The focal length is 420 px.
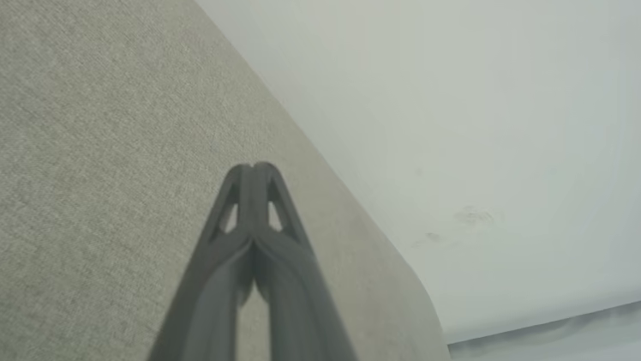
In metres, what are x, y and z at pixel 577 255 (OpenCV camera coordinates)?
(0.579, 0.168, 1.025)

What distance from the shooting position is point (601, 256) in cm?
102.9

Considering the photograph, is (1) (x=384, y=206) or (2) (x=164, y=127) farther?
(1) (x=384, y=206)

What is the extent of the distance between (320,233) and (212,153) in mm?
149

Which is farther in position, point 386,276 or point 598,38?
point 598,38

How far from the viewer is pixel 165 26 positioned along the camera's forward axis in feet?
1.019

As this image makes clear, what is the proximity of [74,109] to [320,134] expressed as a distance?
584mm

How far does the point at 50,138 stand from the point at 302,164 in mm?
273

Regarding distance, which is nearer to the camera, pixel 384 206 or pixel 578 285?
pixel 384 206

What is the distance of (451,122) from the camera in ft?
2.482

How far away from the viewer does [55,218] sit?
17.4 cm

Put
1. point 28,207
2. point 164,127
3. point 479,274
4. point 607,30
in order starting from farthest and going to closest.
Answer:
point 479,274 > point 607,30 > point 164,127 > point 28,207

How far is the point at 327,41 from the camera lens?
0.643 meters

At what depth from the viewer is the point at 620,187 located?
0.877 metres

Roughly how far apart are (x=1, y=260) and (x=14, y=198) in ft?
0.086

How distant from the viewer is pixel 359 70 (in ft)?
2.237

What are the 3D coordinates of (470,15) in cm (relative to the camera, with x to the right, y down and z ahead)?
(21.9, -24.3, 62.2)

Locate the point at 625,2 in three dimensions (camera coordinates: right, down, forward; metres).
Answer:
(0.437, -0.256, 0.617)

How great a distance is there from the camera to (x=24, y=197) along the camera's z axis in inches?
6.48

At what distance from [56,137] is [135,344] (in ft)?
0.342

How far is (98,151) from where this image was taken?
20.7cm

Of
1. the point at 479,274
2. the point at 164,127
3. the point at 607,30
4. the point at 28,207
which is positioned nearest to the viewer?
the point at 28,207

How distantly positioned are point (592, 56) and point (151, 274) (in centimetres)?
73.0
